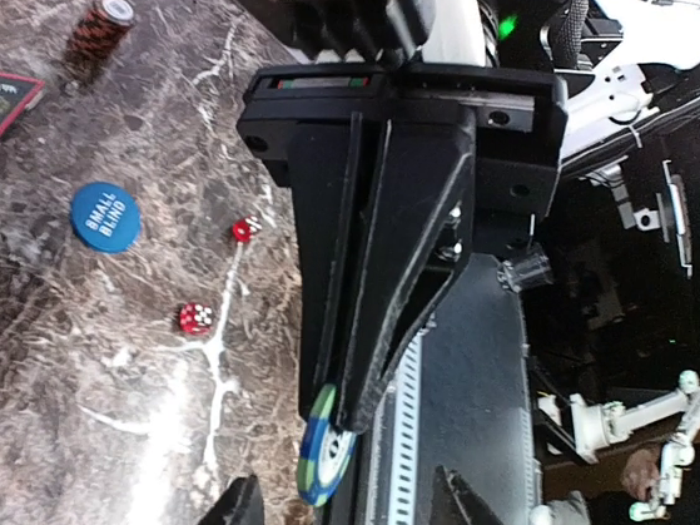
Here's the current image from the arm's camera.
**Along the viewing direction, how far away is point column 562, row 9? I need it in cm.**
15.4

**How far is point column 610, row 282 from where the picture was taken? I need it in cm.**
217.8

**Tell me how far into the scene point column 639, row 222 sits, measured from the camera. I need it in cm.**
73.4

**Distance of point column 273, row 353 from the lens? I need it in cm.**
31.2

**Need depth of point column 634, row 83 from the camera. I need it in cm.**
33.3

